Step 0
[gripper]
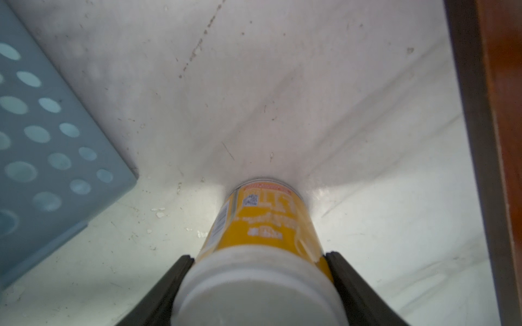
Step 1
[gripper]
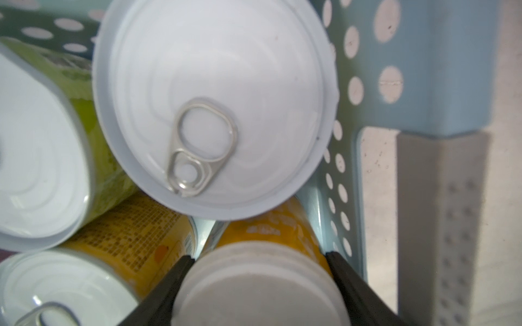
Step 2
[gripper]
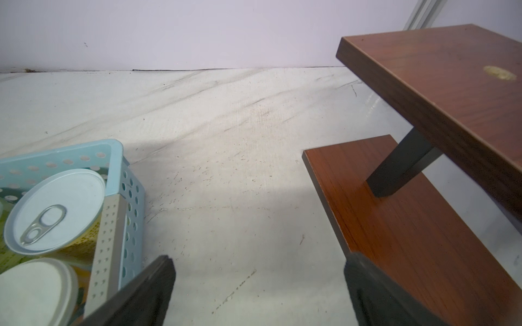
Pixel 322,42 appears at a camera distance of 39cm.
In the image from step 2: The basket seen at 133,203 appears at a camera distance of 20cm.
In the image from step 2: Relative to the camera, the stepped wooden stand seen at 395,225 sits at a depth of 21cm.
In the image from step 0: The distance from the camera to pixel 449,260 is 14cm.
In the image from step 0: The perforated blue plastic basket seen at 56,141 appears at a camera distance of 9cm.
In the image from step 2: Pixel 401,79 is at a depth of 11cm.
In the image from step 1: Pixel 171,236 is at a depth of 11cm.
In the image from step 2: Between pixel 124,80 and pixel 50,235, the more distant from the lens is pixel 124,80.
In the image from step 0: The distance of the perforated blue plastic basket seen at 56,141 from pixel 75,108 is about 3cm.
